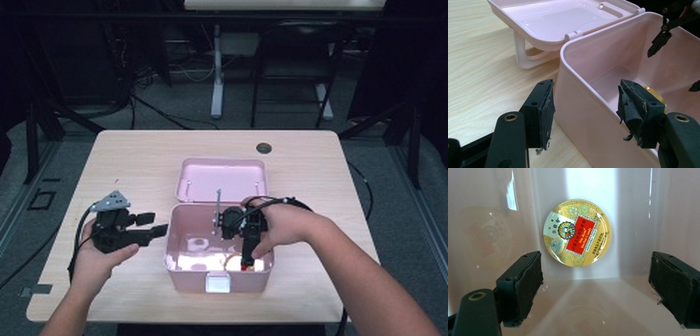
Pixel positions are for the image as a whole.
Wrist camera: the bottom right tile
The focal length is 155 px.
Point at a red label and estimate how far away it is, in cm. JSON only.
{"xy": [578, 232], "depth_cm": 15.4}
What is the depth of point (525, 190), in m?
0.169
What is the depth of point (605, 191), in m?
0.169
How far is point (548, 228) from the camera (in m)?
0.154
